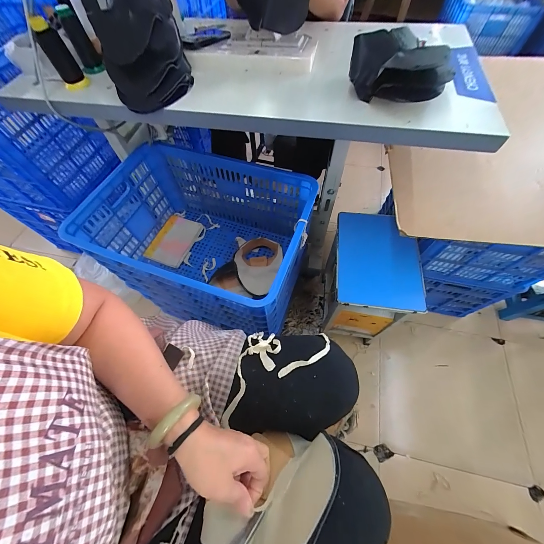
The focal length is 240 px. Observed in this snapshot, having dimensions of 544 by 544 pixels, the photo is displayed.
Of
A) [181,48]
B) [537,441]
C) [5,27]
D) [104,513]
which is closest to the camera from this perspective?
[104,513]

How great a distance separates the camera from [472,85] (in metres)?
0.524

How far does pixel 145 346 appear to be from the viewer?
1.003ft

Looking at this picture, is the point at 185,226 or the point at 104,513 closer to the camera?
the point at 104,513

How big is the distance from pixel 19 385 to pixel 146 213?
81.3 cm

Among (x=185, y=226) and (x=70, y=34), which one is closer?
(x=70, y=34)

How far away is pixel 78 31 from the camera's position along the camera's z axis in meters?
0.620

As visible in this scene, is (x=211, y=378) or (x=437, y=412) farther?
(x=437, y=412)

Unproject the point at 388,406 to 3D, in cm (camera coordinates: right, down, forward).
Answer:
(44.1, 50.7, 90.0)

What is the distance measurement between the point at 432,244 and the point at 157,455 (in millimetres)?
812

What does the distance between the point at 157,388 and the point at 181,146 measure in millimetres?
736

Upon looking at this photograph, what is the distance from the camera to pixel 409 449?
829mm

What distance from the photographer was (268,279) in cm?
80.0

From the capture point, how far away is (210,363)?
1.196 ft

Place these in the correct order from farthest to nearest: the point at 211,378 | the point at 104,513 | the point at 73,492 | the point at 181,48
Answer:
the point at 181,48, the point at 211,378, the point at 104,513, the point at 73,492

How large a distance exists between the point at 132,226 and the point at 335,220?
994mm

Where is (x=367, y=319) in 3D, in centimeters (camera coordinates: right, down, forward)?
(31.3, 15.6, 78.3)

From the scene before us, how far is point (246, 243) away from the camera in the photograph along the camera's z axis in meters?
0.866

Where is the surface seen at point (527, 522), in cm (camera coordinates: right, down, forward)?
(79.1, 77.6, 74.0)

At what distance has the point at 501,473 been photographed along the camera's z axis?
794mm

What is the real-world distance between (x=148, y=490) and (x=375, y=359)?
2.992 feet

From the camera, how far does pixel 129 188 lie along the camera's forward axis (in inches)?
29.87

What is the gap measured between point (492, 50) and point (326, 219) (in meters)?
1.387
